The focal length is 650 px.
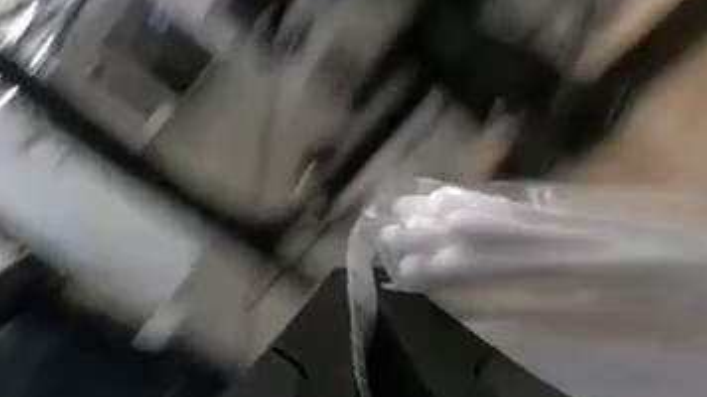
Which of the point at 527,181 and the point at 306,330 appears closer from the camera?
the point at 306,330

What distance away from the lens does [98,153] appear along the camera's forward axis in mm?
713

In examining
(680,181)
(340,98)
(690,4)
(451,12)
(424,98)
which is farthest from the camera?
(340,98)

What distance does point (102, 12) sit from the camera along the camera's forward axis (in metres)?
4.094

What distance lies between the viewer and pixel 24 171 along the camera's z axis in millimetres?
4223

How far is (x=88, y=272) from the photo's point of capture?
4.305 metres

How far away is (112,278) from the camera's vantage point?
438.7 cm

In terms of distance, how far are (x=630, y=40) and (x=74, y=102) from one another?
2.190ft

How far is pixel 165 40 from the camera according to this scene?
4251mm

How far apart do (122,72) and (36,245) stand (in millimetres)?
1308

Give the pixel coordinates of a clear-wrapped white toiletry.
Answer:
(563,270)

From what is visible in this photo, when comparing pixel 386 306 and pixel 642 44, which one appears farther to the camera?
pixel 642 44

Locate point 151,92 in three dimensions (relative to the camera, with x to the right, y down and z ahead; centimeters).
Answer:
(-138.5, -72.8, 430.3)

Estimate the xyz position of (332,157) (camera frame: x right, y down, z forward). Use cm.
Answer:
(-4.2, -7.7, 120.9)

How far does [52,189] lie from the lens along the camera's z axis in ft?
14.113

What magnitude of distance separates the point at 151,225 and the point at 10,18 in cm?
167.6

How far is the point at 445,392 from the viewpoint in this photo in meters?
0.067

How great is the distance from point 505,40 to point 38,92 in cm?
51.3
